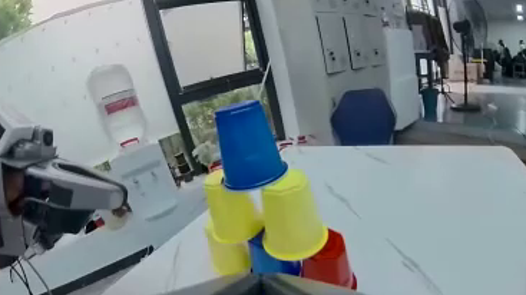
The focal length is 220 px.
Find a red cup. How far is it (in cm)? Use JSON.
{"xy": [328, 267], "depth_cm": 20.0}
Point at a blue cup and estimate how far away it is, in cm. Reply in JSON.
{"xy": [251, 162], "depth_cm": 19.5}
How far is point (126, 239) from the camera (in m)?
1.420
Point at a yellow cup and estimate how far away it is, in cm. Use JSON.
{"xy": [297, 234], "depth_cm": 20.1}
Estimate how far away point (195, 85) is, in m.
1.709
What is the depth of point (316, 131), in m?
1.757
